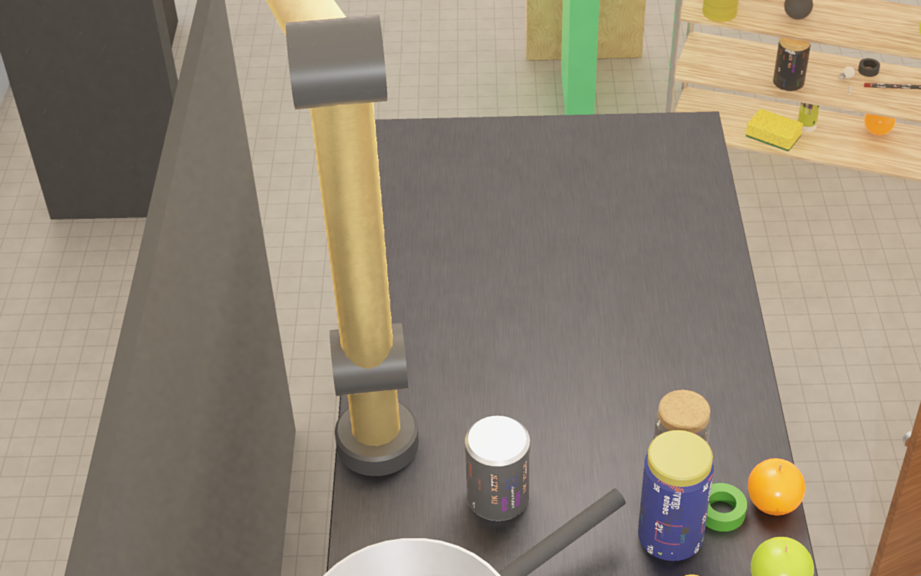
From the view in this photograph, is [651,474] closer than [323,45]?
No

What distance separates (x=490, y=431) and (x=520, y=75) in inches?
81.65

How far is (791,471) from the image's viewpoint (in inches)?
65.84

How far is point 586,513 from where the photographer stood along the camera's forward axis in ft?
5.335

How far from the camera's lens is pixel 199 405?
1.876 metres

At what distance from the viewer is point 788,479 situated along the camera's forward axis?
5.460 feet

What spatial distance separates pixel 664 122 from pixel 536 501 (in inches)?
29.90

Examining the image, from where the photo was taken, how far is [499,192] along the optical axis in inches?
83.87

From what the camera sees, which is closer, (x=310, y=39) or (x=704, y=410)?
(x=310, y=39)

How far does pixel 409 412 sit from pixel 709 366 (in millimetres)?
397

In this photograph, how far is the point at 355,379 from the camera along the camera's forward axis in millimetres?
1650

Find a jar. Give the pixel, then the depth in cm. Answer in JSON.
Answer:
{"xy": [675, 495], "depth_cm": 156.8}

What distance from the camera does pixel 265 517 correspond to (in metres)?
2.400

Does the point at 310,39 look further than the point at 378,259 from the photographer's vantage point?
No

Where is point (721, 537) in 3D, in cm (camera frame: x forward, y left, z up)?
(167.9, -30.2, -28.9)

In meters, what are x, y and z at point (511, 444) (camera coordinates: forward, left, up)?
(1.646, -0.058, -0.178)

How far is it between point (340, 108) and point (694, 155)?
0.983m

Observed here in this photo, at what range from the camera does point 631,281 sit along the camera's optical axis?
6.525ft
